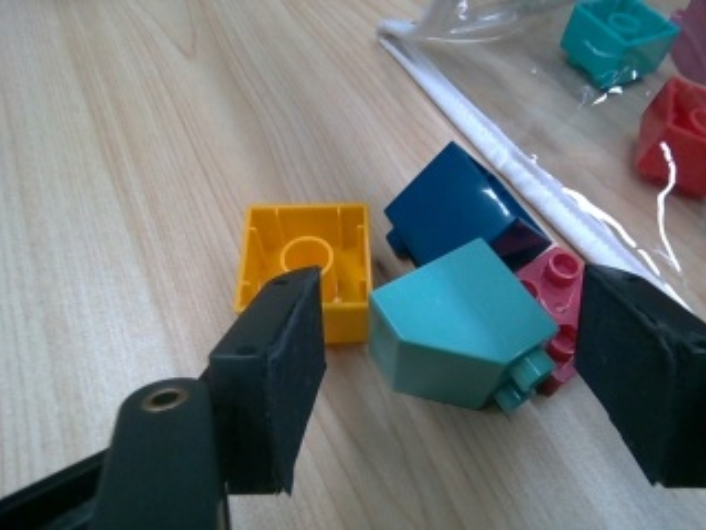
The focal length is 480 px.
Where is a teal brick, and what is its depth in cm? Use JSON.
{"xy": [457, 325], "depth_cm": 10.3}
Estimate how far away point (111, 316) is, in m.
0.130
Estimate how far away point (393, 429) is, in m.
0.120
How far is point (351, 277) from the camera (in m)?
0.126
